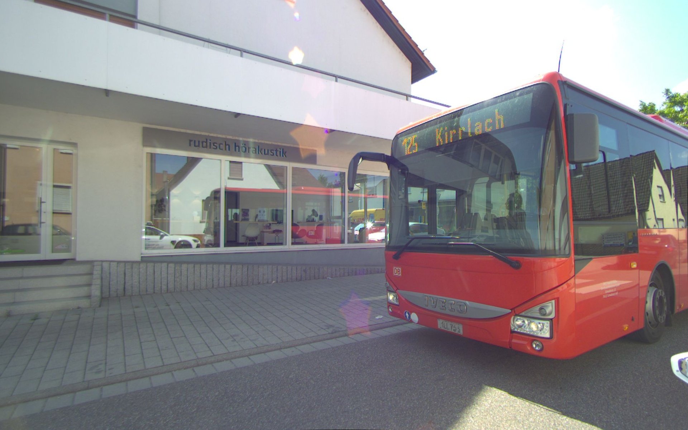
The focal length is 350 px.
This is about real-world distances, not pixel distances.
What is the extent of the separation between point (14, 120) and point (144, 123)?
2.19m

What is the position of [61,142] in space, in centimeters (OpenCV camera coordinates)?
(-591, -150, 732)

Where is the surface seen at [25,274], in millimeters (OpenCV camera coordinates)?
(-5609, 958, 6172)

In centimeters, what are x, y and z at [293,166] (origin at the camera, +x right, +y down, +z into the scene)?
(-153, -142, 1011)

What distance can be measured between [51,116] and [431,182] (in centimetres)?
761

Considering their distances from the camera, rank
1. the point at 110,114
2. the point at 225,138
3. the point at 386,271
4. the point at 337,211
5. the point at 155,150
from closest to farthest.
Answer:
the point at 386,271, the point at 110,114, the point at 155,150, the point at 225,138, the point at 337,211

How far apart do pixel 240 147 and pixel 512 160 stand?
7121 mm

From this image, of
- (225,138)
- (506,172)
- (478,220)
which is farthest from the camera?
(225,138)

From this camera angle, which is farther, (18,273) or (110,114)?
(110,114)

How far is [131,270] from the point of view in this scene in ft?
22.8

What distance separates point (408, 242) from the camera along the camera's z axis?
4.71 metres

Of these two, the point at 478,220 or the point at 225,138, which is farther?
the point at 225,138

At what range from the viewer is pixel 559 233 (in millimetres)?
3260

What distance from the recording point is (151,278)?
7.15 meters

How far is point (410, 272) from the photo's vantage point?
4.54m

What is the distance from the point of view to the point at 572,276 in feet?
10.8

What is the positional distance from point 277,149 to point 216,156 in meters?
1.58

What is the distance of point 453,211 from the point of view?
6.17 metres

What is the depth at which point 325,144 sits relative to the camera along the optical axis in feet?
33.1

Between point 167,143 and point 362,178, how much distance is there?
717cm

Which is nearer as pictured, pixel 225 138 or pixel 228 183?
pixel 225 138

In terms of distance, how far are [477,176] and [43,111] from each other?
8.23 meters

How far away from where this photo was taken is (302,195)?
15.2 metres
